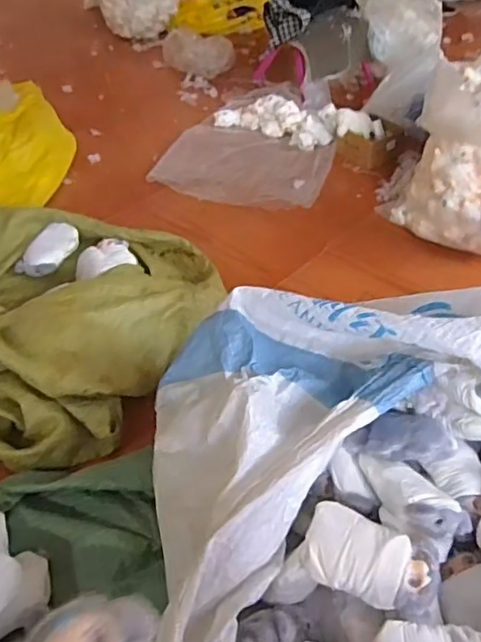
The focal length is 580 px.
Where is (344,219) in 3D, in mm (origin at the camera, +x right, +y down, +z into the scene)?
(297, -292, 1635)

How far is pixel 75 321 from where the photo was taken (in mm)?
1207

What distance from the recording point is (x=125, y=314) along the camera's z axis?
125.3 cm

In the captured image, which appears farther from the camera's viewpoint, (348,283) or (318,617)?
(348,283)

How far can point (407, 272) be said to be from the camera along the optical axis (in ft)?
4.88

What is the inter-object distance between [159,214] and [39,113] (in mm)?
558

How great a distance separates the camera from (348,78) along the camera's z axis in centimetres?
236.9

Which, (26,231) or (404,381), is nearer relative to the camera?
(404,381)

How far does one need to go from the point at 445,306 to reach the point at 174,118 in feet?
4.98

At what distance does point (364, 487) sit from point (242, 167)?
49.95 inches

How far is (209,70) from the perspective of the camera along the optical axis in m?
2.39

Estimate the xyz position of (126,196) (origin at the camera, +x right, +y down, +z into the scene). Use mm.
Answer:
(-358, -398, 1840)

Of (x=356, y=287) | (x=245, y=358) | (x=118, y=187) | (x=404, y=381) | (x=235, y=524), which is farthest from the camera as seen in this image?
(x=118, y=187)

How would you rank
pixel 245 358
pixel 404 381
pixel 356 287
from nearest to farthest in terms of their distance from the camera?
pixel 404 381
pixel 245 358
pixel 356 287

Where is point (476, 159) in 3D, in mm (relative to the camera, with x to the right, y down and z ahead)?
(565, -388, 1352)

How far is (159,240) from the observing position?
157.3 cm

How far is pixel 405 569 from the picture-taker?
0.78m

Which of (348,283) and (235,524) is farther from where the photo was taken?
(348,283)

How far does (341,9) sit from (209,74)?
595 millimetres

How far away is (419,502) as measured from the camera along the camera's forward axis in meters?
0.83

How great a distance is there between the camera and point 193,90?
91.60 inches

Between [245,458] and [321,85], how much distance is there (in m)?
1.64

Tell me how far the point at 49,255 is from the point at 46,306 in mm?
342
